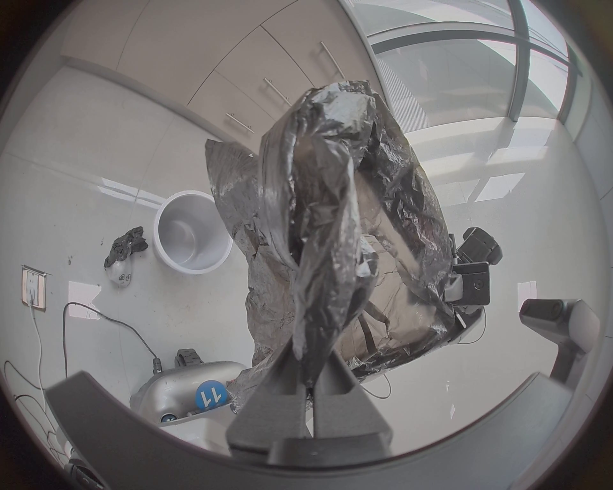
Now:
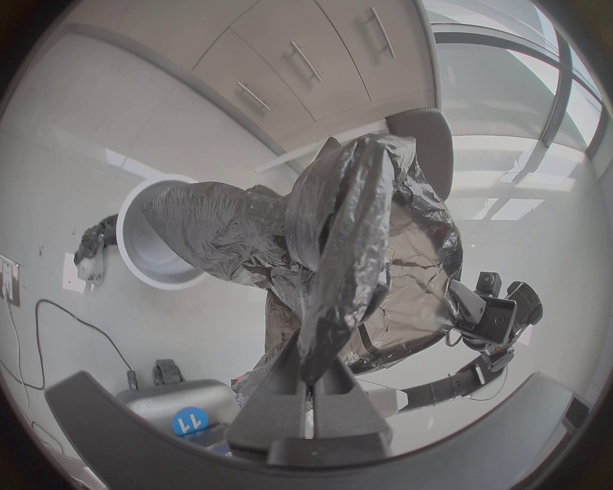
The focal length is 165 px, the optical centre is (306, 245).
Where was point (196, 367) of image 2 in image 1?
[214, 358]
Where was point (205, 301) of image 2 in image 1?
[218, 296]
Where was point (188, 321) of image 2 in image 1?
[204, 314]
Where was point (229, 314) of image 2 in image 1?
[239, 307]
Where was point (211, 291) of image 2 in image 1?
[222, 287]
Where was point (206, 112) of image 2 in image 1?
[201, 139]
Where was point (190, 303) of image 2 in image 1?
[205, 299]
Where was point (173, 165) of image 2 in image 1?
[181, 186]
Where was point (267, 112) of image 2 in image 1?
[252, 134]
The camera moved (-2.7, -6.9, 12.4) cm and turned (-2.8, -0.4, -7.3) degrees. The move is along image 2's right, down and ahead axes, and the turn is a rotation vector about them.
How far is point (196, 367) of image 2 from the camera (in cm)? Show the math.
Match in image 1: (214, 358)
Lens distortion: too large to triangulate
Depth ≈ 47.3 cm
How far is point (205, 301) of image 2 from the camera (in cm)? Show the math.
Match in image 1: (218, 296)
Lens distortion: too large to triangulate
Depth ≈ 54.3 cm
